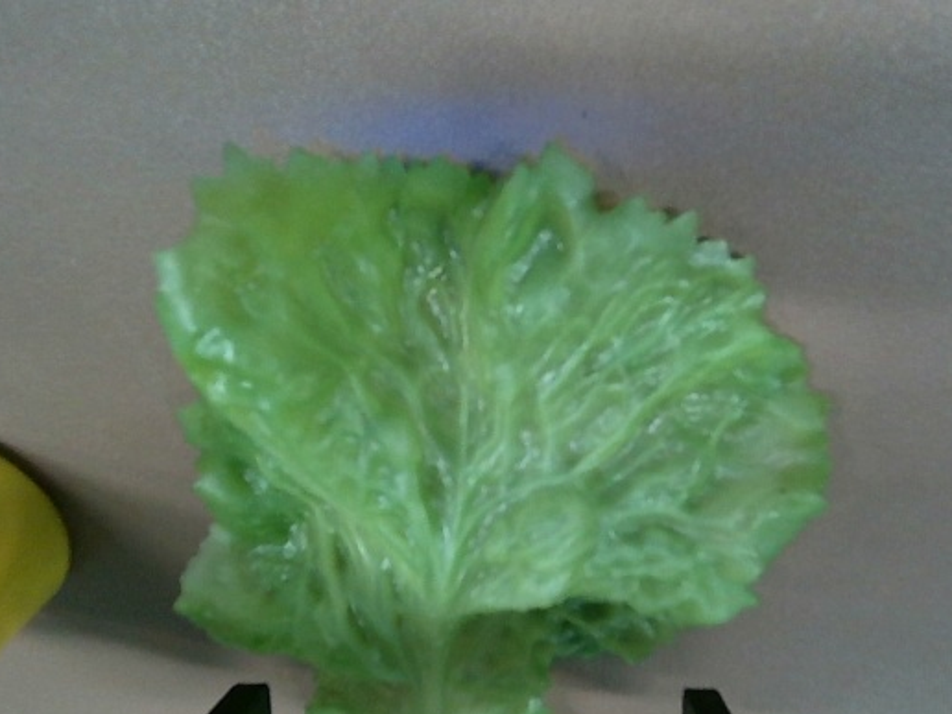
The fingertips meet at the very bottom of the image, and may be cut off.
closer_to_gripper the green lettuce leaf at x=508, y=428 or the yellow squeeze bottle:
The green lettuce leaf.
